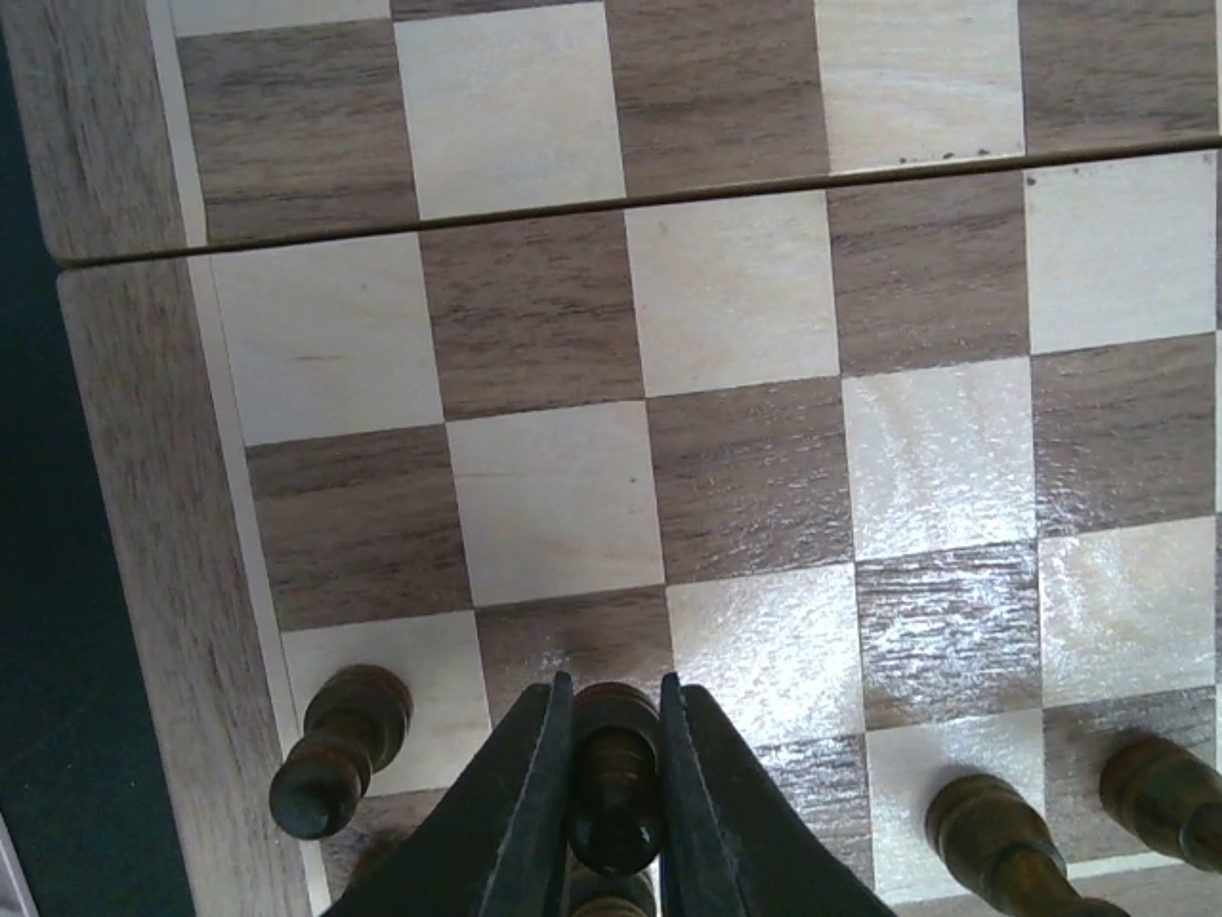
**Question:** Looking at the pawn at (358, 717), how wide is it? (Unit: cm) Tell me briefly.
**Answer:** Roughly 1.1 centimeters.

